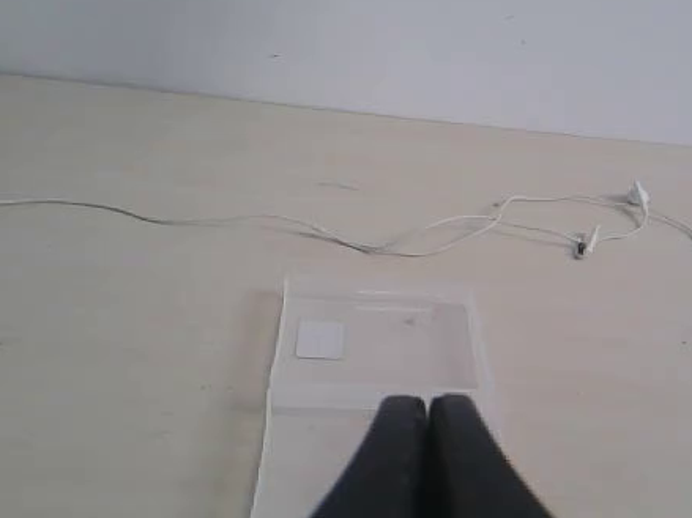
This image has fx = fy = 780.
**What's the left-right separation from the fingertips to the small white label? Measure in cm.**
Around 5.4 centimeters to the left.

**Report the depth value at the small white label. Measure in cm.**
Somewhere near 43.1 centimeters.

